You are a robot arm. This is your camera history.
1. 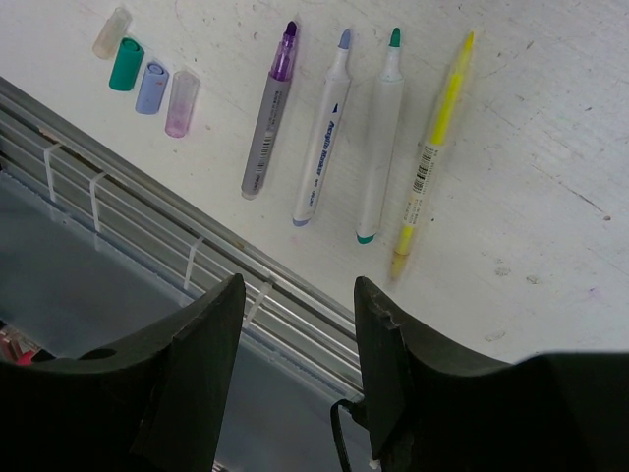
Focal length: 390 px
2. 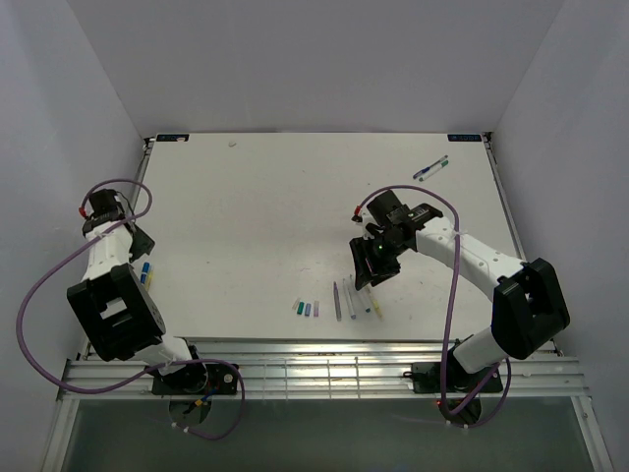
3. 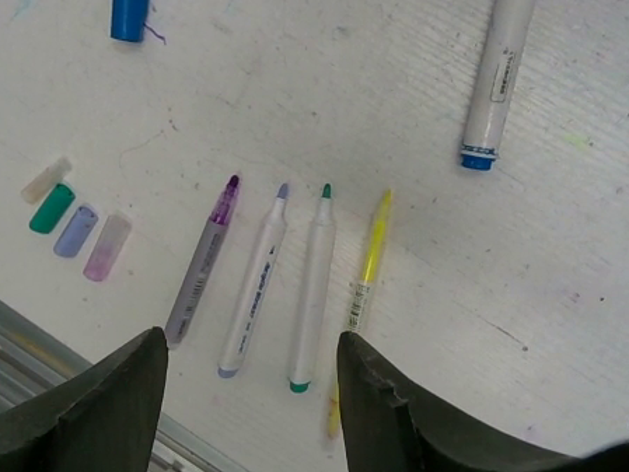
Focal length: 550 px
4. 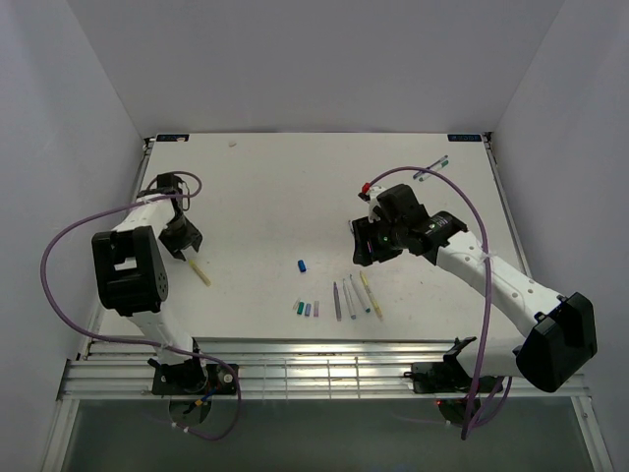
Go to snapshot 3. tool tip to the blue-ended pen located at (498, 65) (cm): 17.1
